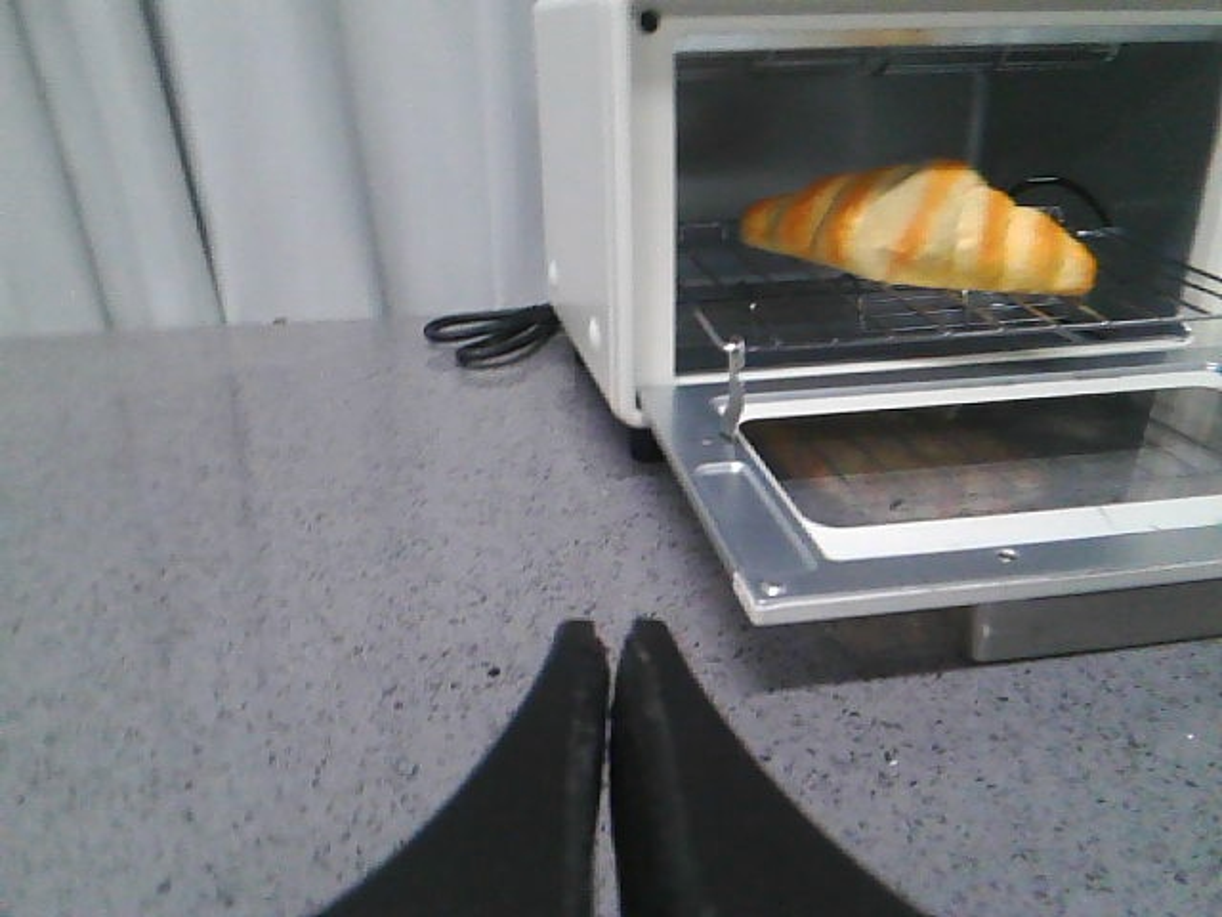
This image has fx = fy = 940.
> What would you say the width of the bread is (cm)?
5.4cm
